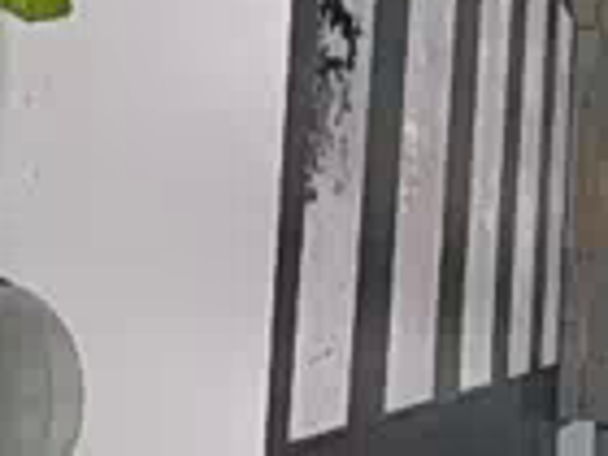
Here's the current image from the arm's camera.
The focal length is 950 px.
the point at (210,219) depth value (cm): 48.4
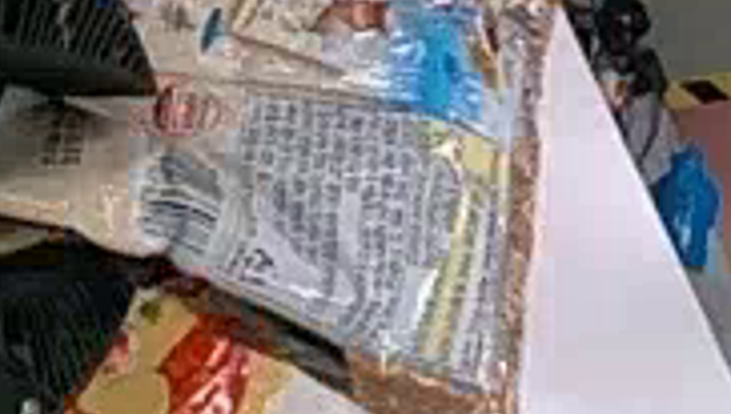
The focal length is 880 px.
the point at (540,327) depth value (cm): 51.0
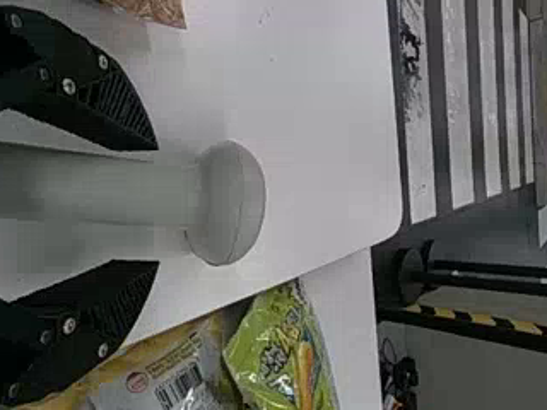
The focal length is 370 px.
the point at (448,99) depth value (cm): 274.0
